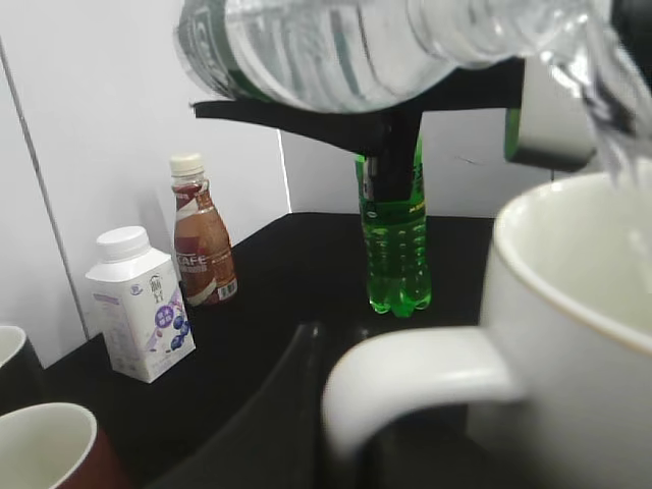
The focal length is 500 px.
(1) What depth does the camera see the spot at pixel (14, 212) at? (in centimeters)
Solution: 44.3
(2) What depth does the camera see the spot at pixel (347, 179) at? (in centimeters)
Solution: 80.6
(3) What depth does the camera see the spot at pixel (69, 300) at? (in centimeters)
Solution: 49.3
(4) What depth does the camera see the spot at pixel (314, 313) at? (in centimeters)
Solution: 51.3
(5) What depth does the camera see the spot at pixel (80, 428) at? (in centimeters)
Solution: 26.3
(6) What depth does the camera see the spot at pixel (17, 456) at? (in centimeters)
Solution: 26.5
